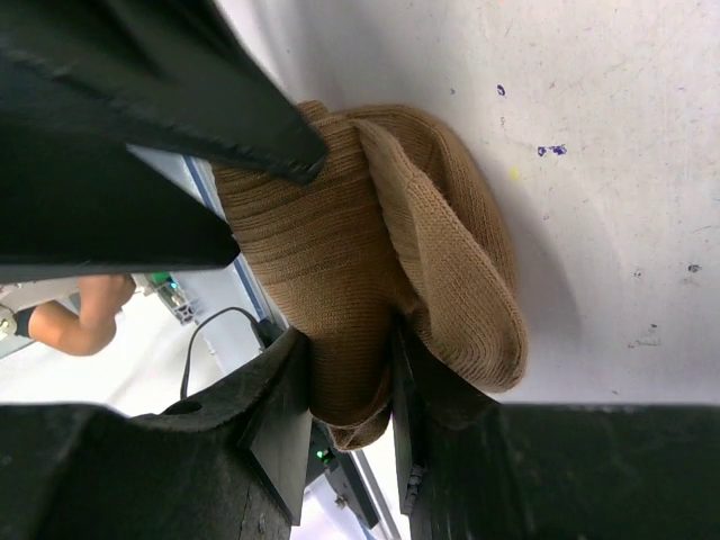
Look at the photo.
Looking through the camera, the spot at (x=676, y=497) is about 3.0 cm away.
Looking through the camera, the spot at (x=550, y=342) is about 11.4 cm away.
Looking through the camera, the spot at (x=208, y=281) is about 47.7 cm away.
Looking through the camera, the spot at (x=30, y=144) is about 10.8 cm away.
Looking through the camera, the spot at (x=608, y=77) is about 7.3 cm away.
